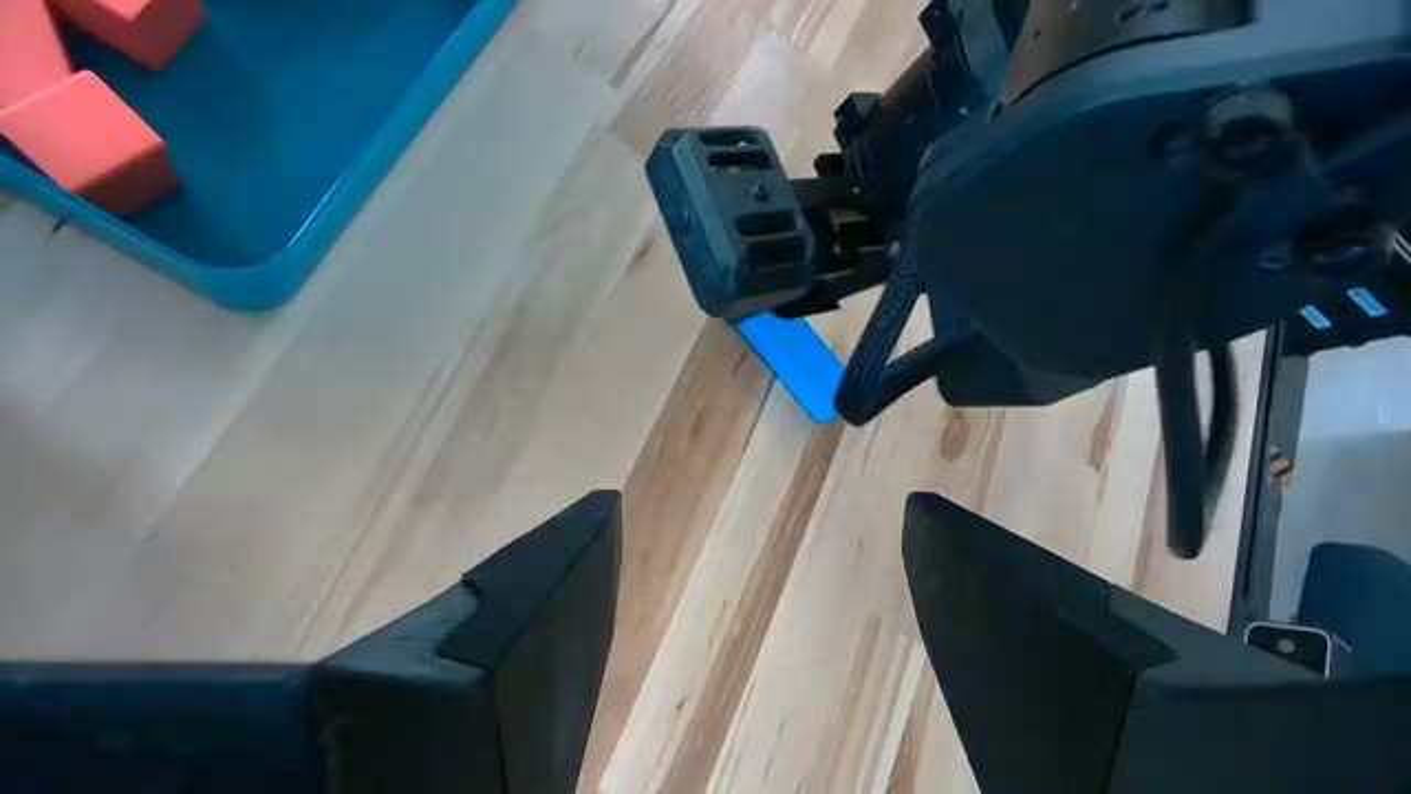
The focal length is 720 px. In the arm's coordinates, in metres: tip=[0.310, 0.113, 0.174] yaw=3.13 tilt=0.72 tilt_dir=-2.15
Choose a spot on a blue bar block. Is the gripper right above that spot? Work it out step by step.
Blue bar block: pixel (796, 353)
Where the gripper would land: (531, 559)
Error right in the picture ≈ 0.114 m
Error up in the picture ≈ 0.095 m
Picture right, in the arm's axes = (cos(yaw), sin(yaw)) = (cos(3.13), sin(3.13)) = (-1.000, 0.012)
Picture up, in the arm's axes = (-sin(yaw), cos(yaw)) = (-0.012, -1.000)
Move = error right × picture right + error up × picture up = 0.114 × (-1.000, 0.012) + 0.095 × (-0.012, -1.000) = (-0.115, -0.094) m
New position = tip + move = (0.310, 0.113) + (-0.115, -0.094) = (0.195, 0.019) m
Distance to move = √((-0.115)² + (-0.094)²) = 0.149 m
Lined up (within 0.02 m)? 0.149 ≥ 0.02, so no
